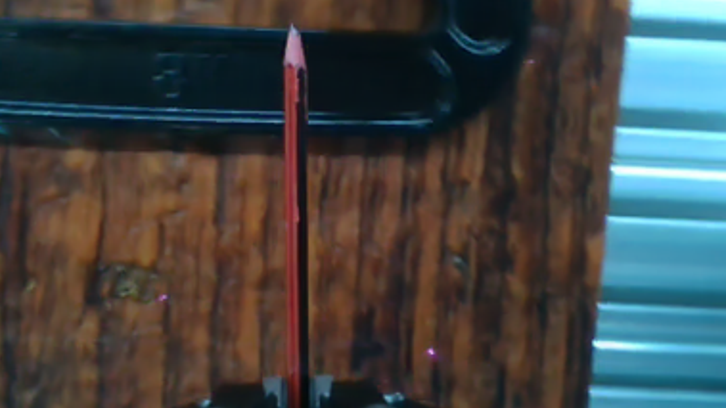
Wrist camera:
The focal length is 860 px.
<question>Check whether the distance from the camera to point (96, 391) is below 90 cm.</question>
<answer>Yes.</answer>
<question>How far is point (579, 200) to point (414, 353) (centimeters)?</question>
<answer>10.1 cm.</answer>
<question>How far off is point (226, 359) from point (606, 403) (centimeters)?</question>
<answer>17.4 cm.</answer>
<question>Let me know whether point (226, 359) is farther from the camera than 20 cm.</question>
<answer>Yes.</answer>
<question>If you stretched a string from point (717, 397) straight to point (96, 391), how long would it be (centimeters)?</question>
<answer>28.1 cm.</answer>
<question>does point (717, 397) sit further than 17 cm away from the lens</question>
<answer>Yes.</answer>
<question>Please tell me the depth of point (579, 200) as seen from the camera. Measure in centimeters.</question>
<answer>39.1 cm.</answer>
